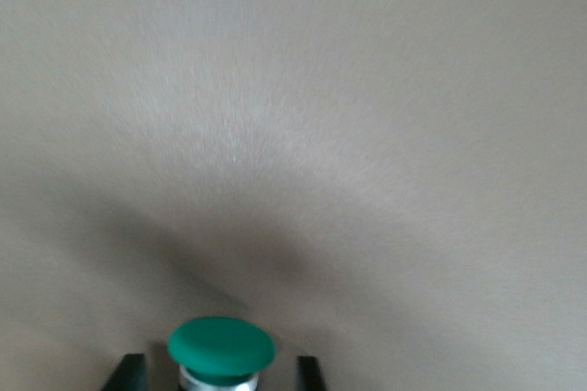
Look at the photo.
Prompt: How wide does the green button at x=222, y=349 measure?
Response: I'd say 3.8 cm.

